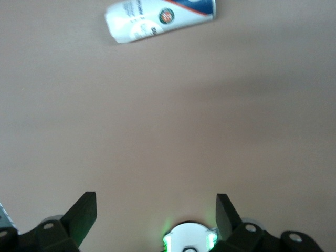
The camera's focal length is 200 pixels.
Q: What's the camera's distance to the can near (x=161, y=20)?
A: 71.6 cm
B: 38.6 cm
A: B
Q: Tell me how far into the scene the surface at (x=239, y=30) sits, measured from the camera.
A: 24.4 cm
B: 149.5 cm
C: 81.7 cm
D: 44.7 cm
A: D
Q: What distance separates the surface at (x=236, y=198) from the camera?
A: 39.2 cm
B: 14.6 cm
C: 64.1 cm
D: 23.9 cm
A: C
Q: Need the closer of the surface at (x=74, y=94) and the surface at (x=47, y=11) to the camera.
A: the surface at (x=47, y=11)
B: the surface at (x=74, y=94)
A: A
